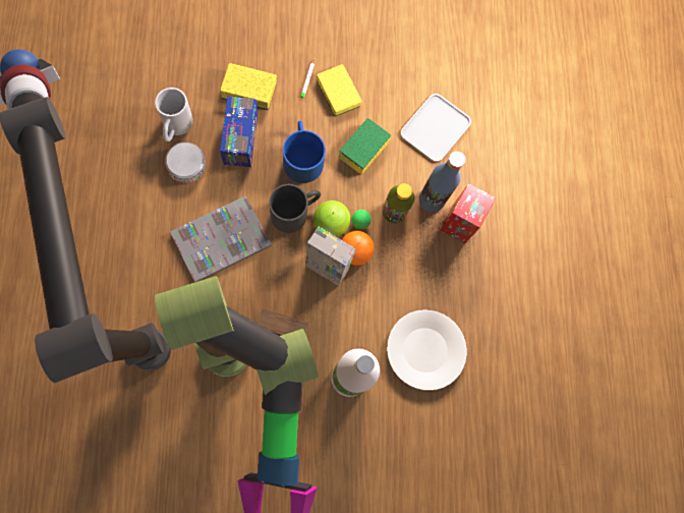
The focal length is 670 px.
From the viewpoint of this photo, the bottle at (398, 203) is 1.39m away.
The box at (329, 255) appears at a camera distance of 1.27m.
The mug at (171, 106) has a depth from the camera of 1.49m.
